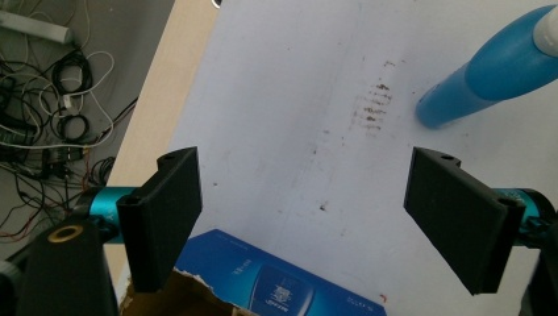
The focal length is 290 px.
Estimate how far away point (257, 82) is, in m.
0.413
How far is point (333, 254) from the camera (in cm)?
38.1
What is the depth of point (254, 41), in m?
0.418
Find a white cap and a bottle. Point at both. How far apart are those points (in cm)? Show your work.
White cap: pixel (545, 33), depth ≈ 19.1 cm
Bottle: pixel (512, 66), depth ≈ 20.9 cm
Gap in the image plane ≈ 1.8 cm
Depth gap = 20.9 - 19.1 = 1.8 cm
Distance = sqrt(gap in the image plane^2 + depth gap^2) = sqrt(1.8^2 + 1.8^2) = 2.5 cm
